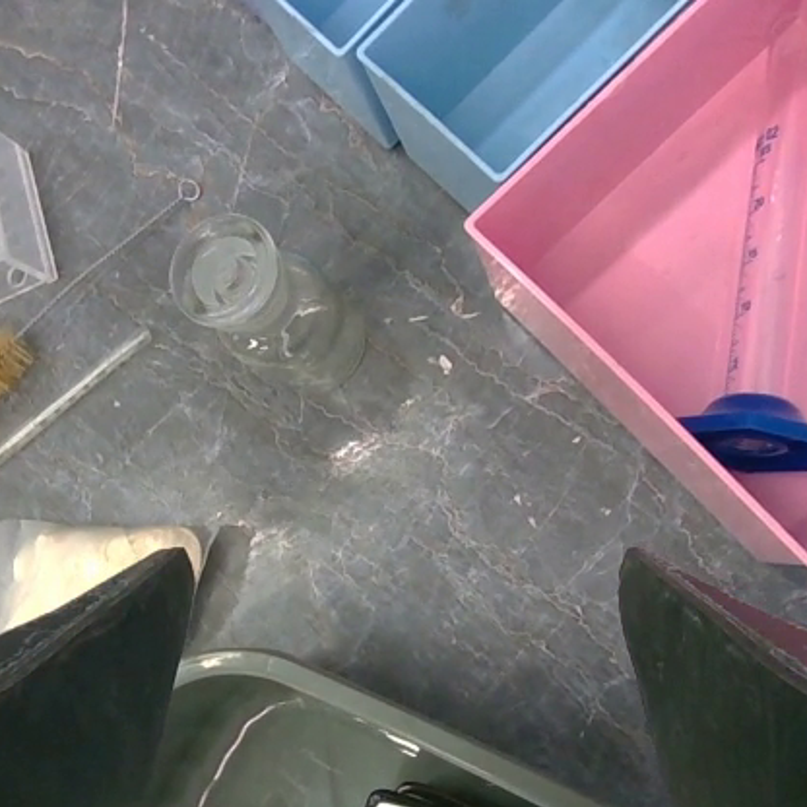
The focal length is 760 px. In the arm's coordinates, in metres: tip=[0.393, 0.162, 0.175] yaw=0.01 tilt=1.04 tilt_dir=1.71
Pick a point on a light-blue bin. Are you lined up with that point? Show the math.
Light-blue bin: pixel (480, 78)
Spot straight below the gripper: (492, 581)
Error right in the image ≈ 0.001 m
Error up in the image ≈ 0.210 m
Image right, in the arm's axes = (cos(yaw), sin(yaw)) = (cos(0.01), sin(0.01)) = (1.000, 0.010)
Image up, in the arm's axes = (-sin(yaw), cos(yaw)) = (-0.010, 1.000)
Move = error right × image right + error up × image up = 0.001 × (1.000, 0.010) + 0.210 × (-0.010, 1.000) = (-0.001, 0.210) m
Goal = tip + move = (0.393, 0.162) + (-0.001, 0.210) = (0.392, 0.372) m
Distance to move = √((-0.001)² + 0.210²) = 0.210 m
Lined up (within 0.02 m)? 0.210 ≥ 0.02, so no
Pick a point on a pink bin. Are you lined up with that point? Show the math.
Pink bin: pixel (608, 243)
Spot straight below the gripper: (492, 581)
Error right in the image ≈ 0.050 m
Error up in the image ≈ 0.132 m
Image right, in the arm's axes = (cos(yaw), sin(yaw)) = (cos(0.01), sin(0.01)) = (1.000, 0.010)
Image up, in the arm's axes = (-sin(yaw), cos(yaw)) = (-0.010, 1.000)
Move = error right × image right + error up × image up = 0.050 × (1.000, 0.010) + 0.132 × (-0.010, 1.000) = (0.049, 0.133) m
Goal = tip + move = (0.393, 0.162) + (0.049, 0.133) = (0.442, 0.295) m
Distance to move = √(0.049² + 0.133²) = 0.142 m
Lined up (within 0.02 m)? 0.142 ≥ 0.02, so no
